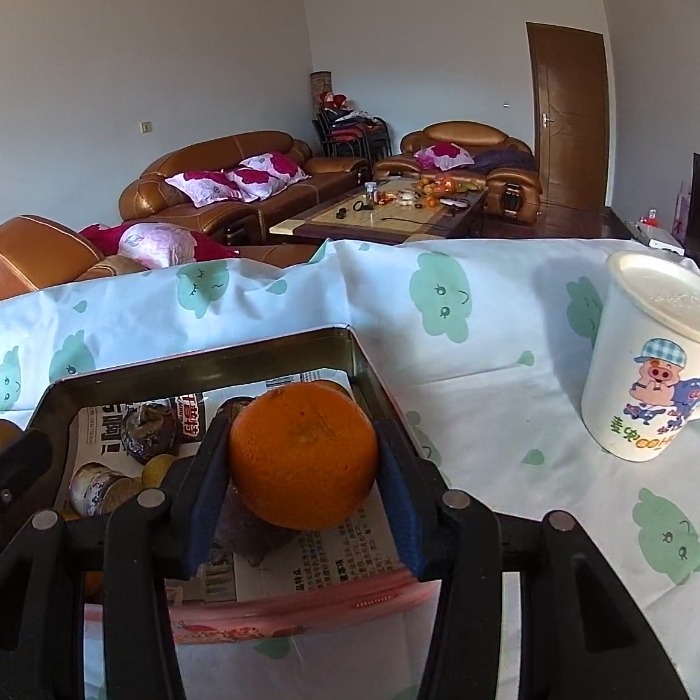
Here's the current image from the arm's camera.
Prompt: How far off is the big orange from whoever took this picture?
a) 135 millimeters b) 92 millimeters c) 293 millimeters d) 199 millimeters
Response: b

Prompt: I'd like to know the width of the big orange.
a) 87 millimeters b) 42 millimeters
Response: b

